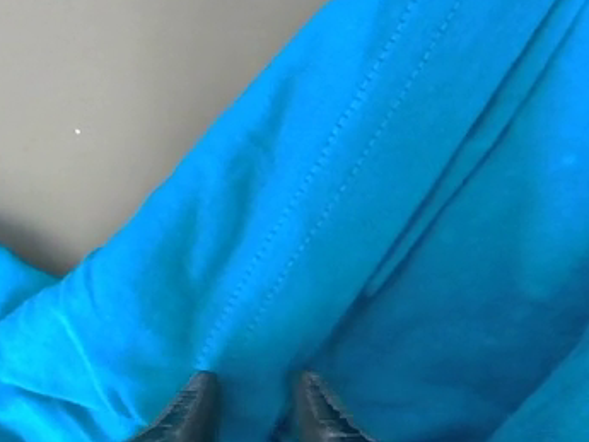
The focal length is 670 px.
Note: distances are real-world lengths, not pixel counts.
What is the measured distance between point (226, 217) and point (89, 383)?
5.5 cm

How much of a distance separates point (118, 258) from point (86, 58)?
49mm

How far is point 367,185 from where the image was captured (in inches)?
5.31

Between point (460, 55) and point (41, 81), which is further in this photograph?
point (41, 81)

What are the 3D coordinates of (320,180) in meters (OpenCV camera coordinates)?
(0.005, -0.008, 0.137)

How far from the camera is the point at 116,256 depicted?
0.507 feet

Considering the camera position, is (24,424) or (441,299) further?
(24,424)

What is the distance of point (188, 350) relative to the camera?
0.151 metres

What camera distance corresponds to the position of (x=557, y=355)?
0.130 metres

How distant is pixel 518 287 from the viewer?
131 mm

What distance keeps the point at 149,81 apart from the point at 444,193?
0.073 meters

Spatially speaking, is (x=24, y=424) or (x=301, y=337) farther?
(x=24, y=424)

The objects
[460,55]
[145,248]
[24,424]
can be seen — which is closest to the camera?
[460,55]

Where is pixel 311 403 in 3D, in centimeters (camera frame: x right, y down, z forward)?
(0.3, 3.3, 11.7)

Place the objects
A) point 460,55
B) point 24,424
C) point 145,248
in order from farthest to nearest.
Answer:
point 24,424 → point 145,248 → point 460,55

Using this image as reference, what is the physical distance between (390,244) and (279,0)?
0.185ft

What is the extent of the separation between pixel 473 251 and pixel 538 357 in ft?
0.080

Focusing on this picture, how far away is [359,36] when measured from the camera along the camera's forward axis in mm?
134

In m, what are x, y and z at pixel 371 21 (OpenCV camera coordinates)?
(0.015, -0.038, 0.133)

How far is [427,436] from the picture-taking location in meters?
0.136

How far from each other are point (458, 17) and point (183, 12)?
6.1 centimetres

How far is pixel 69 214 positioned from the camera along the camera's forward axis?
169 millimetres

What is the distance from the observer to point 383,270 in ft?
0.453
